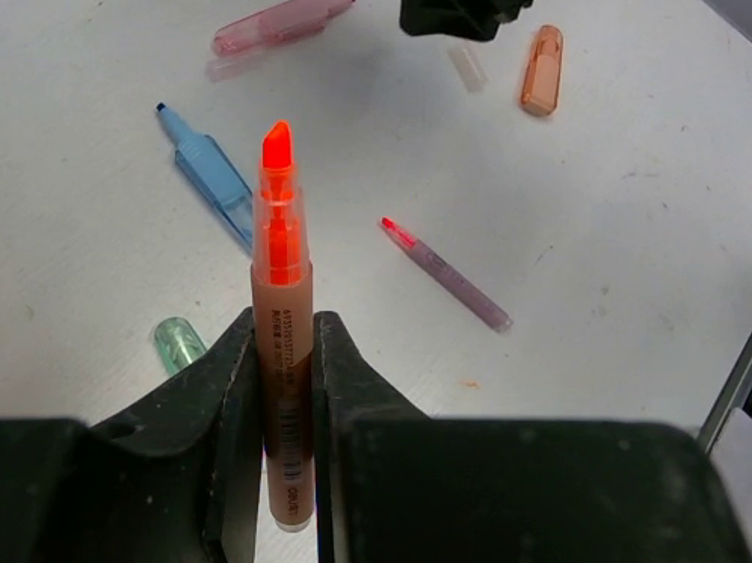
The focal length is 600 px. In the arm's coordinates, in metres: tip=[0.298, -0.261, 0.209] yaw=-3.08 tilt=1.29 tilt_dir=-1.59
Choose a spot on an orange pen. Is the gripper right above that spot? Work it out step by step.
Orange pen: at (283, 263)
Where the gripper would land: (214, 420)
Gap right in the image ≈ -0.012 m, ignoring height (the point only appears right of the landing spot because of the viewpoint)
Gap up in the image ≈ -0.005 m, ignoring height (the point only appears above the landing spot because of the viewpoint)
Image right, in the arm's axes = (cos(yaw), sin(yaw)) = (cos(-3.08), sin(-3.08)) = (-0.998, -0.062)
Image up, in the arm's axes = (-sin(yaw), cos(yaw)) = (0.062, -0.998)
Move = gap right * image right + gap up * image up = -0.012 * (-0.998, -0.062) + (-0.005) * (0.062, -0.998) = (0.012, 0.006) m
Goal = tip + move = (0.298, -0.261) + (0.012, 0.006) = (0.310, -0.255) m
Distance to move = sqrt(0.012^2 + 0.006^2) = 0.013 m
Lined up (within 0.02 m)? 0.013 < 0.02, so yes
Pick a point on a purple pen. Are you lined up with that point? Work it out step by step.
Purple pen: at (420, 252)
Where the gripper would land: (214, 420)
Gap right in the image ≈ 0.123 m
Gap up in the image ≈ 0.108 m
Image right, in the arm's axes = (cos(yaw), sin(yaw)) = (cos(-3.08), sin(-3.08)) = (-0.998, -0.062)
Image up, in the arm's axes = (-sin(yaw), cos(yaw)) = (0.062, -0.998)
Move = gap right * image right + gap up * image up = 0.123 * (-0.998, -0.062) + 0.108 * (0.062, -0.998) = (-0.116, -0.115) m
Goal = tip + move = (0.298, -0.261) + (-0.116, -0.115) = (0.182, -0.376) m
Distance to move = sqrt((-0.116)^2 + (-0.115)^2) = 0.163 m
Lined up (within 0.02 m)? 0.163 >= 0.02, so no
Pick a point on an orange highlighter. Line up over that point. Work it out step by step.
Orange highlighter: at (541, 86)
Where the gripper would land: (214, 420)
Gap right in the image ≈ 0.226 m
Gap up in the image ≈ 0.249 m
Image right, in the arm's axes = (cos(yaw), sin(yaw)) = (cos(-3.08), sin(-3.08)) = (-0.998, -0.062)
Image up, in the arm's axes = (-sin(yaw), cos(yaw)) = (0.062, -0.998)
Move = gap right * image right + gap up * image up = 0.226 * (-0.998, -0.062) + 0.249 * (0.062, -0.998) = (-0.210, -0.263) m
Goal = tip + move = (0.298, -0.261) + (-0.210, -0.263) = (0.088, -0.524) m
Distance to move = sqrt((-0.210)^2 + (-0.263)^2) = 0.337 m
Lined up already (within 0.02 m)? 0.337 >= 0.02, so no
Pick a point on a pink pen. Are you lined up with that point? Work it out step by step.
Pink pen: at (302, 17)
Where the gripper would land: (214, 420)
Gap right in the image ≈ 0.041 m
Gap up in the image ≈ 0.272 m
Image right, in the arm's axes = (cos(yaw), sin(yaw)) = (cos(-3.08), sin(-3.08)) = (-0.998, -0.062)
Image up, in the arm's axes = (-sin(yaw), cos(yaw)) = (0.062, -0.998)
Move = gap right * image right + gap up * image up = 0.041 * (-0.998, -0.062) + 0.272 * (0.062, -0.998) = (-0.024, -0.274) m
Goal = tip + move = (0.298, -0.261) + (-0.024, -0.274) = (0.274, -0.535) m
Distance to move = sqrt((-0.024)^2 + (-0.274)^2) = 0.275 m
Lined up (within 0.02 m)? 0.275 >= 0.02, so no
